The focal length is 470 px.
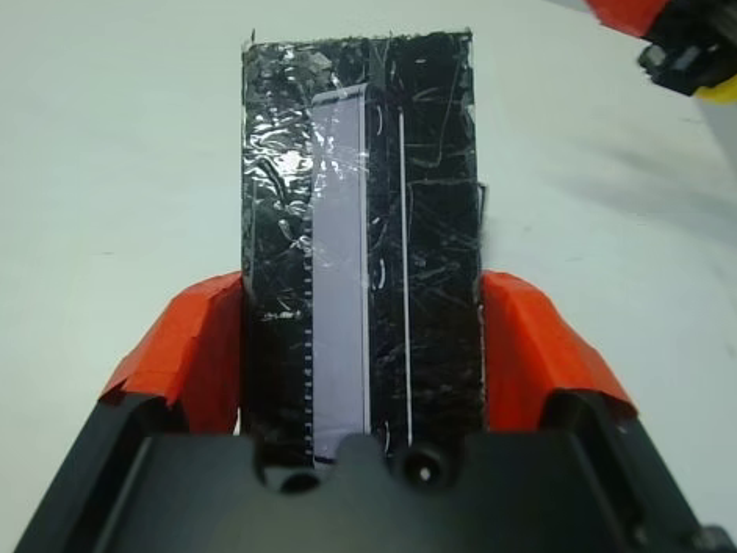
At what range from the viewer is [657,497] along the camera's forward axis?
0.061 metres

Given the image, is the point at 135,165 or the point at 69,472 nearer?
the point at 69,472

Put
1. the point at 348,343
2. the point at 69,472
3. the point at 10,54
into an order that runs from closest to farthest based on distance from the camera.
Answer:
the point at 69,472 → the point at 348,343 → the point at 10,54

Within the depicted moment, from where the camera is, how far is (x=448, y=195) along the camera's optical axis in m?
0.120

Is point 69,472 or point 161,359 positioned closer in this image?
point 69,472

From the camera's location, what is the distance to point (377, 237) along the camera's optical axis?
11.9 centimetres

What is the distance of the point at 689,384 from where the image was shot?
21.2 cm

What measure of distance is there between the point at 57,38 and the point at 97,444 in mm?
375

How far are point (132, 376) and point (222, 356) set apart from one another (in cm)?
2.4

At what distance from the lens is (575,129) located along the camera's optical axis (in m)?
0.410

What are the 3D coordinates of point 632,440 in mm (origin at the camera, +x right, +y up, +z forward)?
(41, -25, 71)

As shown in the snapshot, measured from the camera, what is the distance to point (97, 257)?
0.201 meters

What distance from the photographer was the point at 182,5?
1.430 feet

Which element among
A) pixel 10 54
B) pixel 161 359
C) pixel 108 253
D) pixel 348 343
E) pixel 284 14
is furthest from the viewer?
pixel 284 14

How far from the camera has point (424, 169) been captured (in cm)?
12.2

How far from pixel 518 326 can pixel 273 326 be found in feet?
0.191

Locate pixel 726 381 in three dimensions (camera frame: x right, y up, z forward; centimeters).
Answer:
(16.8, -4.9, 21.9)

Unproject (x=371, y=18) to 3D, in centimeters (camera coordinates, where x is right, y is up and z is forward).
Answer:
(0.3, 26.4, 51.7)

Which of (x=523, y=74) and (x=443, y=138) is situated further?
(x=523, y=74)

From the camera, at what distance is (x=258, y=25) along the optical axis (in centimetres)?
43.9

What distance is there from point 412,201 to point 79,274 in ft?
0.488

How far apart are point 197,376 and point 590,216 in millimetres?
286

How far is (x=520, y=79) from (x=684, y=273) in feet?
0.893
